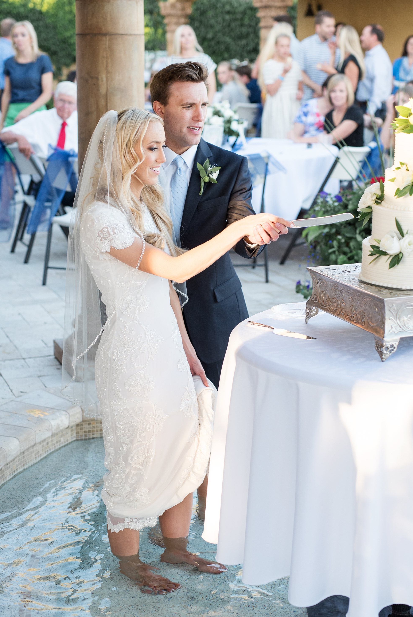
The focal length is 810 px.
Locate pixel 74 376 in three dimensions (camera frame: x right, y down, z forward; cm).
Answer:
(-55, 28, 339)

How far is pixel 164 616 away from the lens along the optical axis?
2790 mm

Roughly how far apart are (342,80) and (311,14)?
34.5ft

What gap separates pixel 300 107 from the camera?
31.1ft

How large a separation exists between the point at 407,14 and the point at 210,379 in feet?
45.1

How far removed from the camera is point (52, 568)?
123 inches

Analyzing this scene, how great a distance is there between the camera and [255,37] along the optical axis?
2357 centimetres

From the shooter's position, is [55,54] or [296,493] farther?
[55,54]

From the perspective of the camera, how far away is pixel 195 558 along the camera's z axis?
3.13 meters

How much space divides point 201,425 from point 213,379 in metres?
0.42

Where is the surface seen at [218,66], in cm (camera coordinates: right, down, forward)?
(18, -348, 1155)

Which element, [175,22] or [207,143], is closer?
[207,143]

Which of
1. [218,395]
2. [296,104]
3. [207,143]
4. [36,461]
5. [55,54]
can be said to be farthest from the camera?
[55,54]

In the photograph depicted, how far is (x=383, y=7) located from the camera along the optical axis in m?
15.7

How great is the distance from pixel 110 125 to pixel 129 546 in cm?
153

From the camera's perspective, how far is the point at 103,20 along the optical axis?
14.4ft

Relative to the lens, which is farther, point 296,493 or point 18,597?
point 18,597

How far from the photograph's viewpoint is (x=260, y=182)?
283 inches

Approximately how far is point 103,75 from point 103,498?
2.50 meters

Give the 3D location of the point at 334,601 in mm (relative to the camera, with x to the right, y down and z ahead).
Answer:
(449, 1024, 2841)

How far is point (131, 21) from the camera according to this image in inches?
175

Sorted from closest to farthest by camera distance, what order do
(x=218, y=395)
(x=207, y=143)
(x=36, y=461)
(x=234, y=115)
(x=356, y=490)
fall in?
(x=356, y=490) < (x=218, y=395) < (x=207, y=143) < (x=36, y=461) < (x=234, y=115)

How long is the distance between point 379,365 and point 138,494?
42.6 inches
